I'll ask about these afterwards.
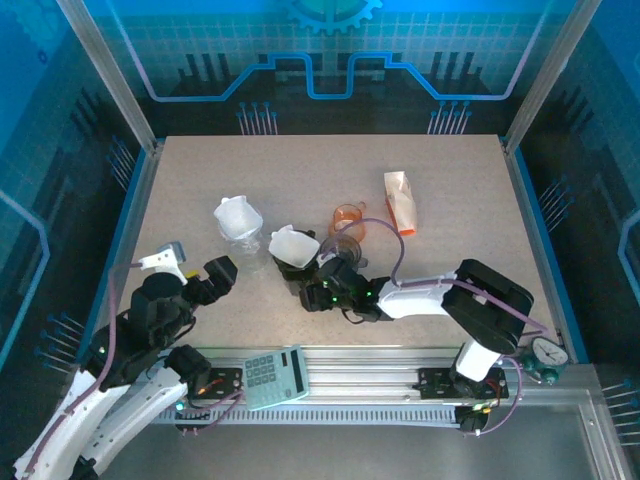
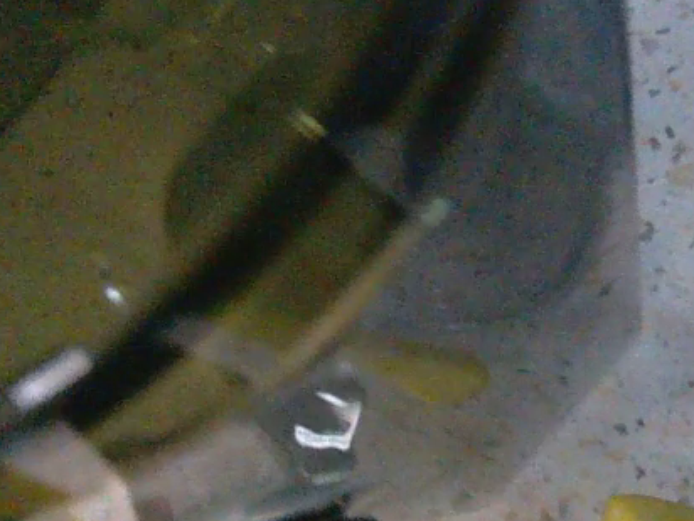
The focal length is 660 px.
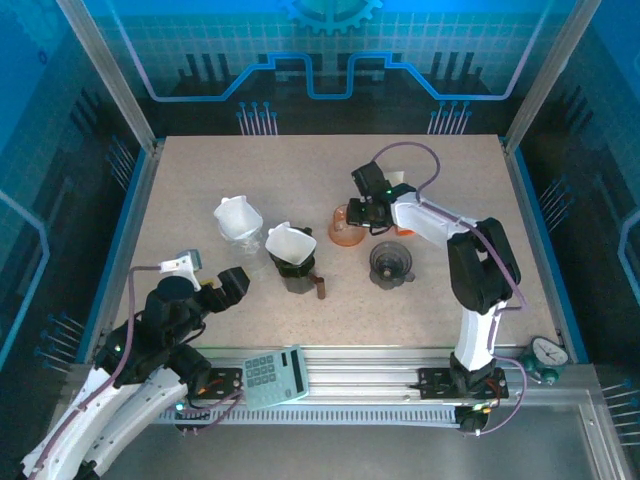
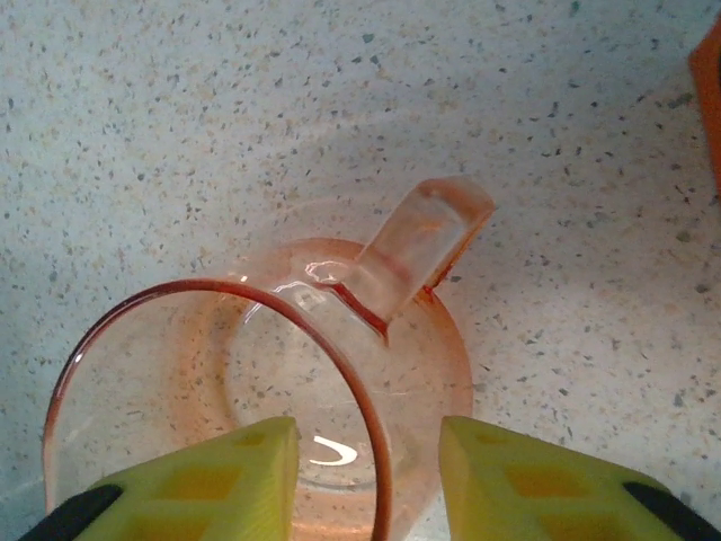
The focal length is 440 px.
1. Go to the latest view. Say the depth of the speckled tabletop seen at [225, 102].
about 17.8 centimetres
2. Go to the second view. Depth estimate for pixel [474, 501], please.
about 11.0 centimetres
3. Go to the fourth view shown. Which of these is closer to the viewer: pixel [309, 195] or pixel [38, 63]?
pixel [309, 195]
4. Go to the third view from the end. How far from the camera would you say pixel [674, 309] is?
about 10.5 centimetres
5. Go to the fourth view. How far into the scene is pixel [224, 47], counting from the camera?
about 17.9 centimetres
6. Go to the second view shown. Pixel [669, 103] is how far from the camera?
about 11.4 centimetres
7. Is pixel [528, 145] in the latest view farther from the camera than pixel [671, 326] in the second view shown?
yes
